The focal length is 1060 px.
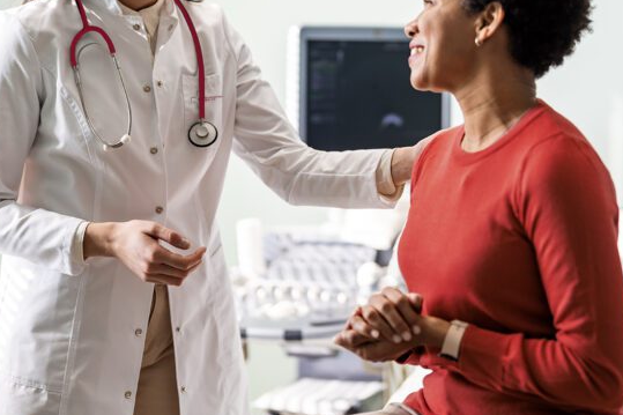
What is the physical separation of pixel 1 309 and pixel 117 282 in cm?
20

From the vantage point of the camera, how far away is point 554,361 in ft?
3.93

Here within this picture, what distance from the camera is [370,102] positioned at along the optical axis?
267 centimetres

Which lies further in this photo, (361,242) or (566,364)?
(361,242)

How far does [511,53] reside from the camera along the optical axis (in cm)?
138

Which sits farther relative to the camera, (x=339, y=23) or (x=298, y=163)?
(x=339, y=23)

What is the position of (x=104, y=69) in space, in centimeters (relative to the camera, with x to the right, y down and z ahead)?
(-30, -20, 156)

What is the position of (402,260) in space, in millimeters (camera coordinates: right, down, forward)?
(122, 71, 1420)

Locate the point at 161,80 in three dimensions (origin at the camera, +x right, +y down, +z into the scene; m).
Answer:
(-0.22, -0.19, 1.59)

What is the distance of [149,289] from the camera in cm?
157

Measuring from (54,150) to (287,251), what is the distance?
1.15m

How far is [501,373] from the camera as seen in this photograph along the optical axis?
48.8 inches

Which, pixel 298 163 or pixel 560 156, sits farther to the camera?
pixel 298 163

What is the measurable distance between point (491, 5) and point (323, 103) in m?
1.36

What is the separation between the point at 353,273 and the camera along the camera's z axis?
2.53 metres

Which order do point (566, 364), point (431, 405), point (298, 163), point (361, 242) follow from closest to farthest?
1. point (566, 364)
2. point (431, 405)
3. point (298, 163)
4. point (361, 242)

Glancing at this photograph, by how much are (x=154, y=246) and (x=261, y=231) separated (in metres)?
1.30

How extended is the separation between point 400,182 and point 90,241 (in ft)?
1.66

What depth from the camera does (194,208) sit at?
1.64 metres

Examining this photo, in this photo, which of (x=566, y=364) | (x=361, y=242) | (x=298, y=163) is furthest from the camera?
(x=361, y=242)

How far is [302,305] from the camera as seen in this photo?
242cm

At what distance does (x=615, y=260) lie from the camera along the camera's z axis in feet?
3.95

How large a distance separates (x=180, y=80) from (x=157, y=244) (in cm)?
35
